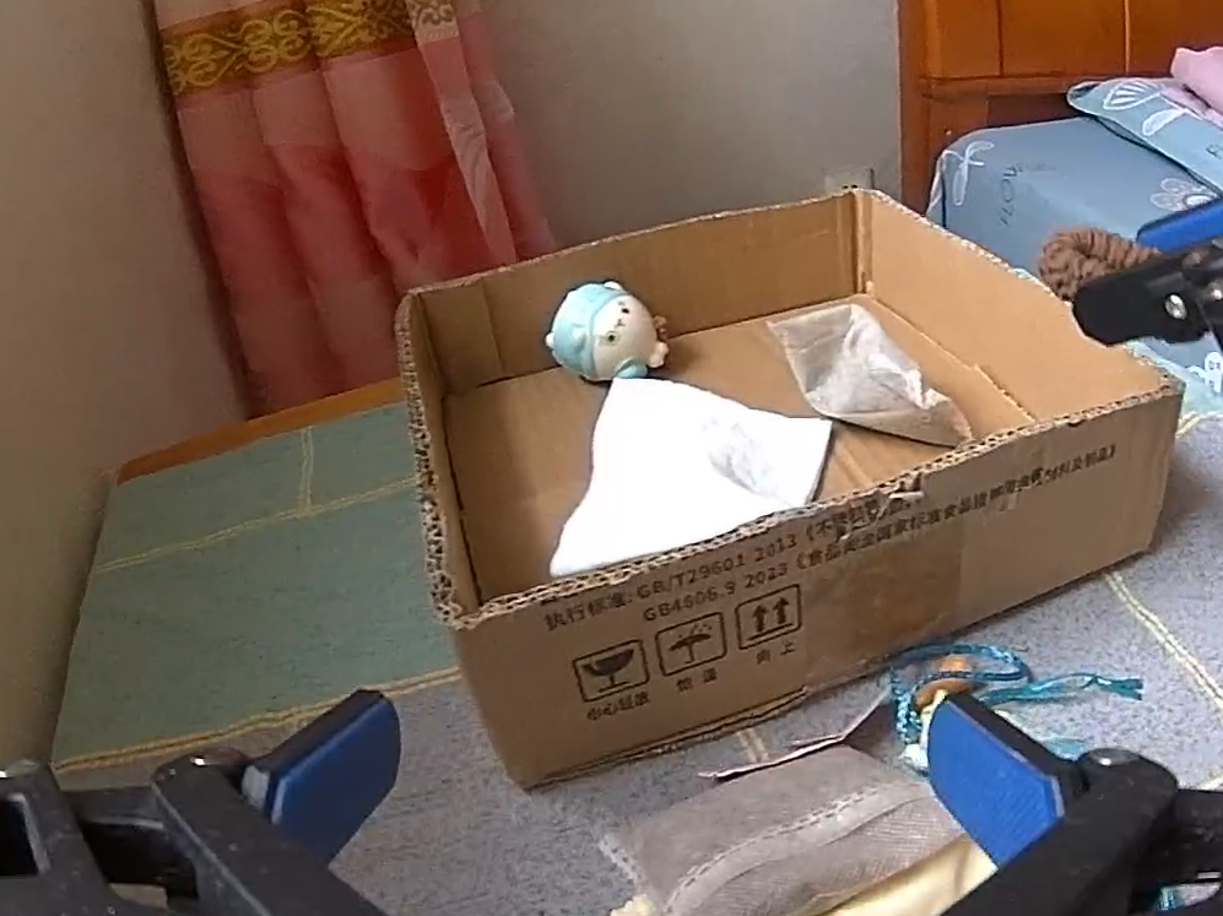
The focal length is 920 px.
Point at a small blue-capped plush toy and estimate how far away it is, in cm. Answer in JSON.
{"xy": [602, 336], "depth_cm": 41.4}
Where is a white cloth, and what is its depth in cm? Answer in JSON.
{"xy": [685, 464], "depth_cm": 32.7}
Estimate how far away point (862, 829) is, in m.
0.220
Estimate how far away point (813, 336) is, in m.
0.355
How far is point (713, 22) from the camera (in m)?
1.163
